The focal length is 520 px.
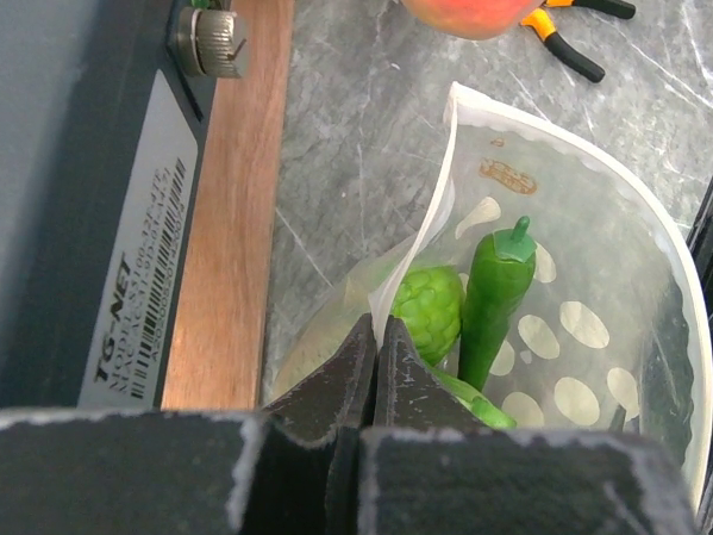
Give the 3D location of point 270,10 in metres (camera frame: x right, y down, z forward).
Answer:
(-0.072, -0.219, 0.445)

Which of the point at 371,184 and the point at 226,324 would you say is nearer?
the point at 226,324

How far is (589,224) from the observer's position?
196 mm

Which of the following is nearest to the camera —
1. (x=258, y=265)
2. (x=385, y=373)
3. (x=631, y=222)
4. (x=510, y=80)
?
(x=385, y=373)

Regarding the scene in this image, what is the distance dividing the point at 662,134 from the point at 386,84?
0.786 feet

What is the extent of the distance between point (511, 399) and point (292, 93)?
0.294 m

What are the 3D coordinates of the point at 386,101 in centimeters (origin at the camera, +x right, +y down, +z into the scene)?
(2.6, -13.7, 42.6)

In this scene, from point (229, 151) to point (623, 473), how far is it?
15.66 inches

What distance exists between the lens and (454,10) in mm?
204

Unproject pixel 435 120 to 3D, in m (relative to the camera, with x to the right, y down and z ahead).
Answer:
(0.066, -0.121, 0.419)

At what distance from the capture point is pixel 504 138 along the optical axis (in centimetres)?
17.0

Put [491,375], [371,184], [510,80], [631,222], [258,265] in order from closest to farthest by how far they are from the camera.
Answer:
[631,222] < [491,375] < [258,265] < [371,184] < [510,80]

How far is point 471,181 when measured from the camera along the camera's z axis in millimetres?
201

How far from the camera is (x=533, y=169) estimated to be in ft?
0.606

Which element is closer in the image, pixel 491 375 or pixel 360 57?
pixel 491 375

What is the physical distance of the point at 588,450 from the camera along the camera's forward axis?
1.24 inches

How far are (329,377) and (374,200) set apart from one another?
308mm

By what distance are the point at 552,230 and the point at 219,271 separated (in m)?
0.236

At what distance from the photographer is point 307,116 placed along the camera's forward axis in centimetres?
42.2

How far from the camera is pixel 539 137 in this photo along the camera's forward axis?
0.538ft

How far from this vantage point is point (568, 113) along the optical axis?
1.380 feet

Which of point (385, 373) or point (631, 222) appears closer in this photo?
point (385, 373)

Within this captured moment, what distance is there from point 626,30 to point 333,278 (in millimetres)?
356
